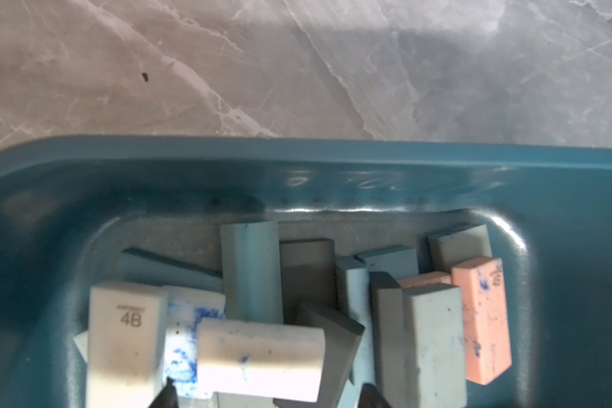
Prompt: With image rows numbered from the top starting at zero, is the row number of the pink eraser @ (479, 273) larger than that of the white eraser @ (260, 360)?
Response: no

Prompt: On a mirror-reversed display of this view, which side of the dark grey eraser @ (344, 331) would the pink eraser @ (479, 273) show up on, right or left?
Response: left

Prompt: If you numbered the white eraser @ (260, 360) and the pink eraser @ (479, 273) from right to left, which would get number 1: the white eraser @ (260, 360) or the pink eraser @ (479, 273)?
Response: the pink eraser

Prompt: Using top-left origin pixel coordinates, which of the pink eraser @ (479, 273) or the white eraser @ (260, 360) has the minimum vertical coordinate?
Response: the pink eraser

